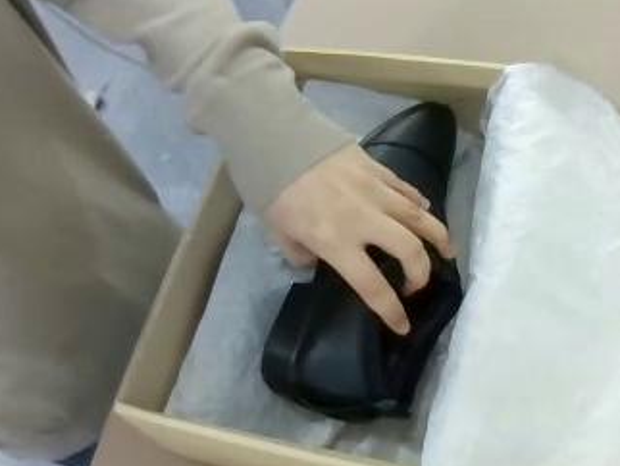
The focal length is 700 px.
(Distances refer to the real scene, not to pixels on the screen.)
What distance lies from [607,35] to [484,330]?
44.2 cm

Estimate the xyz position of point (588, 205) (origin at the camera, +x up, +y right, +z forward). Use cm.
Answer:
(2.3, 20.2, 48.3)

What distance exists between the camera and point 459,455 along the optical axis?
1.225 ft

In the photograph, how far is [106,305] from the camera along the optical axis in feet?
2.058

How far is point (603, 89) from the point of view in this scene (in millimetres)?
646

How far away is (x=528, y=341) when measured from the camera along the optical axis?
42.0cm

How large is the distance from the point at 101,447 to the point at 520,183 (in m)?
0.401

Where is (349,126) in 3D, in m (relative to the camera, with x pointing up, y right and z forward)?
(0.091, 0.032, 0.589)

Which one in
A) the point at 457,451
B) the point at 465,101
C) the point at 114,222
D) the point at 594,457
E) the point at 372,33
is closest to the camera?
the point at 457,451

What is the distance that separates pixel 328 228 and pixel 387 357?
9.2 cm

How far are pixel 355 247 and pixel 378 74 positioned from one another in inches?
8.44

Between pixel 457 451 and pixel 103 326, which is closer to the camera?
pixel 457 451

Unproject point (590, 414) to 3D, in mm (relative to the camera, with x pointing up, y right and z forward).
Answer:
(-117, 181, 417)

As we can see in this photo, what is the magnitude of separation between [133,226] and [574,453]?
438mm

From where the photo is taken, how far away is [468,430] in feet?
1.255

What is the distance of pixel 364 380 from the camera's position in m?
0.428

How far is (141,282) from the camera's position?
662 millimetres

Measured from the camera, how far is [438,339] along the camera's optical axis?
463mm

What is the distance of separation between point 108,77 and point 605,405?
6.902ft

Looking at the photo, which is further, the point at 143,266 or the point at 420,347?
the point at 143,266

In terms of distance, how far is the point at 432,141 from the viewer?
53.1cm

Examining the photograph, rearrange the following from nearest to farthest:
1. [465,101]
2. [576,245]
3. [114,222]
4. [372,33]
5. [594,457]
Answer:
[594,457], [576,245], [465,101], [114,222], [372,33]

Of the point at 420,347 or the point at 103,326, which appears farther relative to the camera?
the point at 103,326
